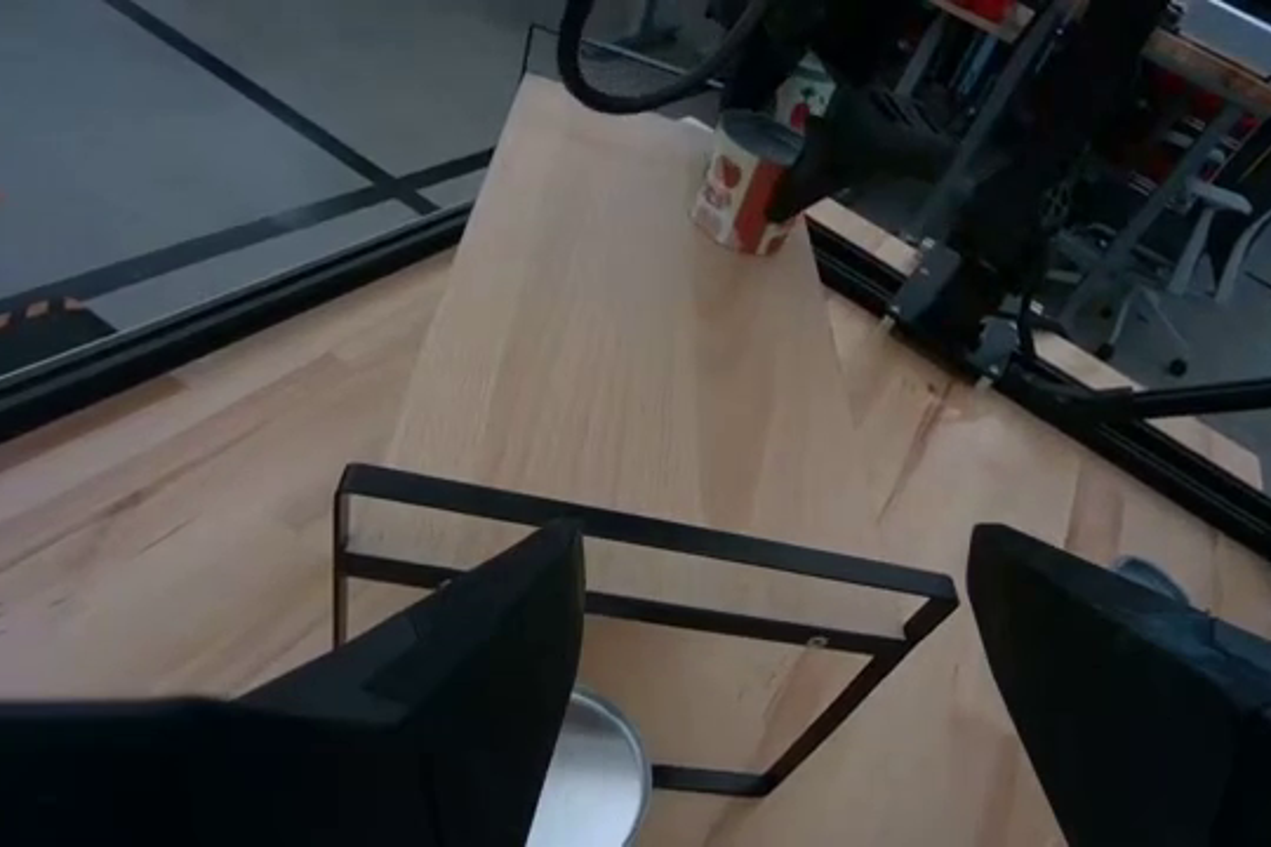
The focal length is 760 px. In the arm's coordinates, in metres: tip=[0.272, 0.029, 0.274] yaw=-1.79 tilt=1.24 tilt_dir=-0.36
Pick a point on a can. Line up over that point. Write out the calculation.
Can: at (754, 154)
Spot straight below the gripper: below the image
Error right in the image ~ 0.032 m
Error up in the image ~ 0.340 m
Image right, in the arm's axes = (cos(yaw), sin(yaw)) = (cos(-1.79), sin(-1.79)) = (-0.217, -0.976)
Image up, in the arm's axes = (-sin(yaw), cos(yaw)) = (0.976, -0.217)
Move = error right * image right + error up * image up = 0.032 * (-0.217, -0.976) + 0.340 * (0.976, -0.217) = (0.325, -0.105) m
Goal = tip + move = (0.272, 0.029) + (0.325, -0.105) = (0.597, -0.076) m
Length of the move = sqrt(0.325**2 + (-0.105)**2) = 0.342 m
Lined up to begin with (within 0.02 m)? 0.342 >= 0.02, so no
